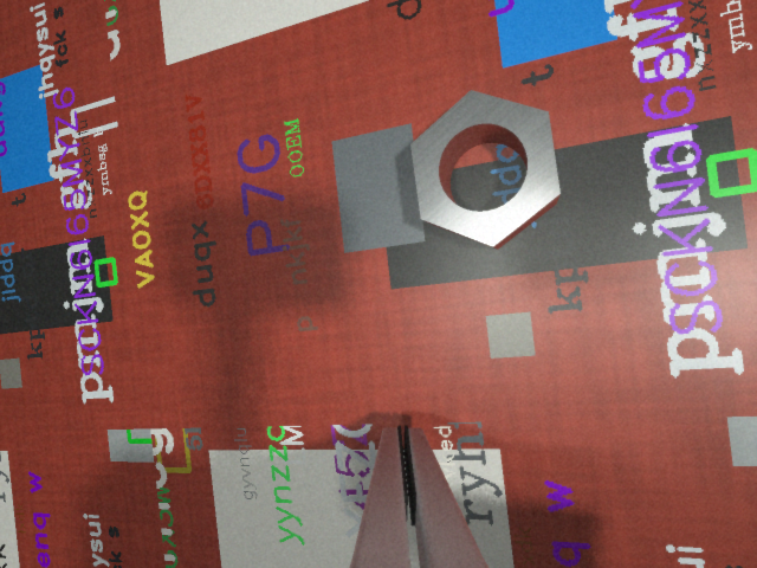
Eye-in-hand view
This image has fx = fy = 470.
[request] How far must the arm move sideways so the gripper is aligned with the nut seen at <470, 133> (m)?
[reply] 0.020 m to the right, more or less.
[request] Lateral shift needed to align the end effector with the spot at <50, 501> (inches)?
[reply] Around 6.2 in to the left.
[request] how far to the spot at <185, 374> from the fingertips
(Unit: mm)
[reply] About 96 mm from the spot at <185, 374>.
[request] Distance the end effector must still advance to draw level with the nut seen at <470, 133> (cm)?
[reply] Still 1.2 cm.
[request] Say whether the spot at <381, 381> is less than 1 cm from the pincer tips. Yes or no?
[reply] no
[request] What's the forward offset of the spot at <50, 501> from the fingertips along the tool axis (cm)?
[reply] It's 5.4 cm.
